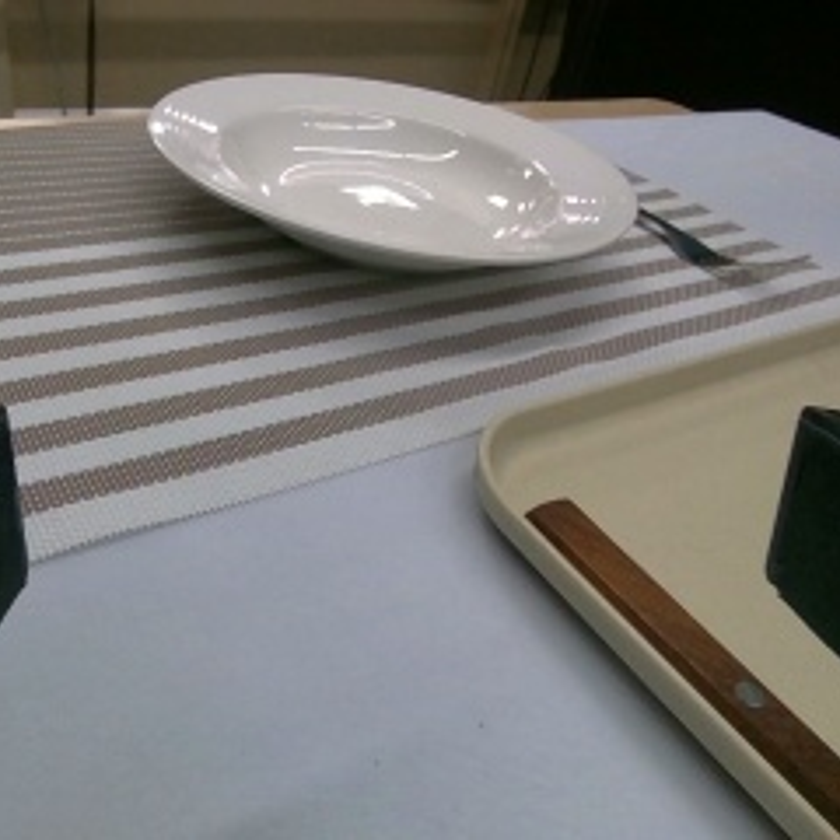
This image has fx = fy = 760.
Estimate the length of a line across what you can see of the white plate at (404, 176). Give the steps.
True size: about 20.0 cm
Edge pixels: (147, 127), (631, 223)
Size in the image = sqrt((631 - 147)^2 + (223 - 127)^2) = 493 px
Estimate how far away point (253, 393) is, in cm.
23.7
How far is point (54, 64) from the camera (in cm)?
140.4
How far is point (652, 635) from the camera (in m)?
0.167
